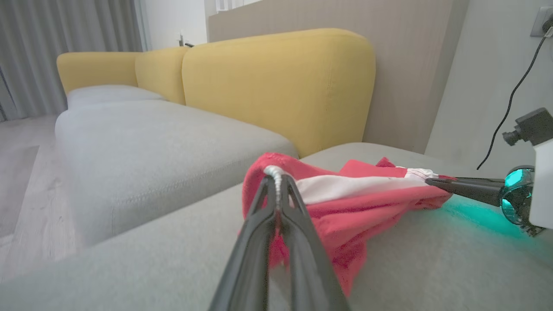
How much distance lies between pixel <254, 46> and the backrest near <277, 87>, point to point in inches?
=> 8.6 inches
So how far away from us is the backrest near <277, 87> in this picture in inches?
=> 29.7 inches
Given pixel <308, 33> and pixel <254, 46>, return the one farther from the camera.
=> pixel <254, 46>
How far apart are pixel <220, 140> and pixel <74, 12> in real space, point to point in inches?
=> 126.3 inches
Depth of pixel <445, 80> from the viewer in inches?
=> 31.6 inches
